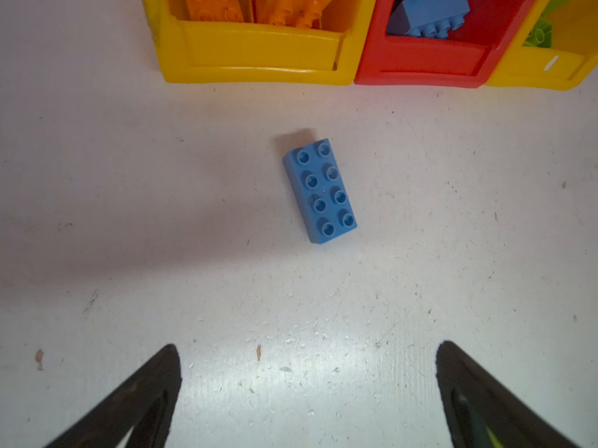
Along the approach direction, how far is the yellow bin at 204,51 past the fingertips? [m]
0.105 meters or so.

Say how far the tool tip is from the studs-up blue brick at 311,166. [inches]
The fingertips are 4.6 inches from the studs-up blue brick at 311,166.

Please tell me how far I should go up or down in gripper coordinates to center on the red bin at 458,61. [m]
The up/down offset of the red bin at 458,61 from the tool axis, in the tool frame, is 0.098 meters up.

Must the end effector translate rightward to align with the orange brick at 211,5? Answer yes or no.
No.

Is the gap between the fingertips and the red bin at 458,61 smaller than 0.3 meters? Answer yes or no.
Yes.

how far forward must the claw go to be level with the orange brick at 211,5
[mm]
Close to 134 millimeters.

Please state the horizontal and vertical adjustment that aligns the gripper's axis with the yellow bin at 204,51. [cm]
The sideways and vertical offset from the gripper's axis to the yellow bin at 204,51 is 5.6 centimeters to the left and 10.0 centimeters up.

